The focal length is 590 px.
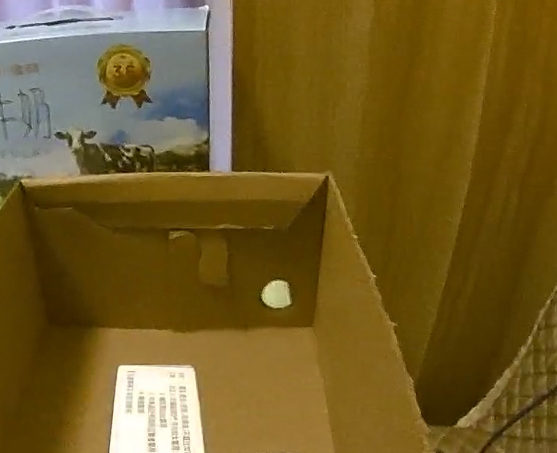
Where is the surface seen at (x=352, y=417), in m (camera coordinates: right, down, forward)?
(0.042, 0.101, 0.314)

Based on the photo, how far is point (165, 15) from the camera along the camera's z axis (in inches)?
21.31

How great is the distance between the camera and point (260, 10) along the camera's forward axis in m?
0.62

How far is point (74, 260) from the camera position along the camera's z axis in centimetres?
41.0

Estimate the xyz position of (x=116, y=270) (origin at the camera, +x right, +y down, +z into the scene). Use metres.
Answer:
(-0.114, 0.030, 0.416)

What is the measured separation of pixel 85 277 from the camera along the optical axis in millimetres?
417

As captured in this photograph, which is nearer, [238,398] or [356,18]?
[238,398]

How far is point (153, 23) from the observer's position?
0.50 m

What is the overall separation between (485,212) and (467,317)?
0.17 meters

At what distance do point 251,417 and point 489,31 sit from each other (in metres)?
0.53

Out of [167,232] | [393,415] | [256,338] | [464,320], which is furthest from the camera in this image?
[464,320]

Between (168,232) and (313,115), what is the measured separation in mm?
329

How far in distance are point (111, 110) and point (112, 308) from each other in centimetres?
18.3

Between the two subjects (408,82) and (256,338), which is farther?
(408,82)

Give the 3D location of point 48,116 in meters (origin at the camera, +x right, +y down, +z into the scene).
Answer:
(-0.200, -0.104, 0.505)

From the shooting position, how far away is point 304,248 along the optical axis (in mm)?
421

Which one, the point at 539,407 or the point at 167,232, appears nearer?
the point at 167,232

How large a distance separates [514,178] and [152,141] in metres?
0.48

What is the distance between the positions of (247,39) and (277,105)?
0.270ft

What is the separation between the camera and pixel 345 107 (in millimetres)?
682

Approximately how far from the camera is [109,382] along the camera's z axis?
0.39 metres

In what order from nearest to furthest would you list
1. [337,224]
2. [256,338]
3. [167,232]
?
1. [337,224]
2. [167,232]
3. [256,338]

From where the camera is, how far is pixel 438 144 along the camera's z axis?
0.72m
